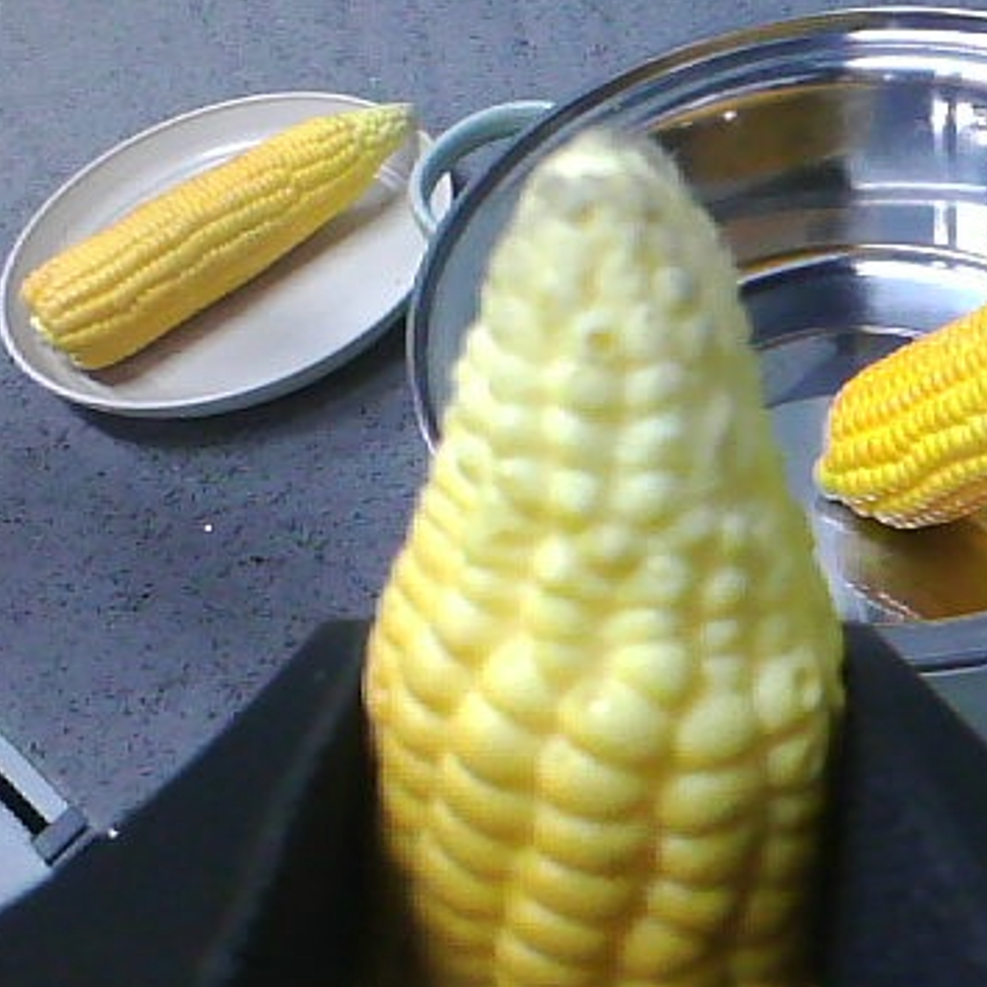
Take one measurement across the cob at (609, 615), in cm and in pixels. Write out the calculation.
True size ≈ 3.4 cm
Edge pixels: (378, 606), (839, 624)
Apparent size = √((839 - 378)² + (624 - 606)²) = 461 px
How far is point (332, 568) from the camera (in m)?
0.477
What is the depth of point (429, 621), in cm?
9.4
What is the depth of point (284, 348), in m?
0.553
